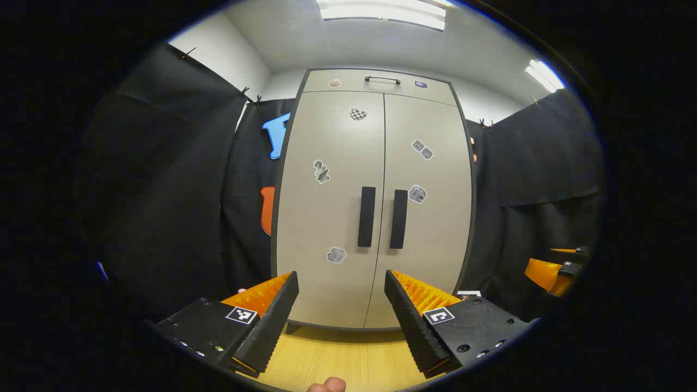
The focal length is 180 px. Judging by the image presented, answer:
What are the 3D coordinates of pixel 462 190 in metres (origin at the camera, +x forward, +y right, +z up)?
(0.375, 0.292, 0.024)

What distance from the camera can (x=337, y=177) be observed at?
38.6cm

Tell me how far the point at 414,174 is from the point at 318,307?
0.444 metres

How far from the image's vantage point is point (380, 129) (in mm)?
396

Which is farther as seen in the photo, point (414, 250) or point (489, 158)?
point (489, 158)

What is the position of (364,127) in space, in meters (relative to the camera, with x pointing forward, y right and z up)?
(0.397, 0.041, 0.199)

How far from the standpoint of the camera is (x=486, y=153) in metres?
0.798

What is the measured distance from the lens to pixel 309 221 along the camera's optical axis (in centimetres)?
37.8

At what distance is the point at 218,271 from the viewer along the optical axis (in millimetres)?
675

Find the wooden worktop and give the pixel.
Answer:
[337,360]

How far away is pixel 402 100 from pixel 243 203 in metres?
0.893

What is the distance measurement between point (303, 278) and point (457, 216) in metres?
0.416

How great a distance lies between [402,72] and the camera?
0.422 meters

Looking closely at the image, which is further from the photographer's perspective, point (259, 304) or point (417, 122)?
point (417, 122)

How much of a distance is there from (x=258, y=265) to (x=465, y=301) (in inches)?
38.43

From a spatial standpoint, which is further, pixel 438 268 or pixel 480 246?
pixel 480 246

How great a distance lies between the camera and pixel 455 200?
378 mm

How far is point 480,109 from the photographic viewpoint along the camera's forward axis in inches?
41.28
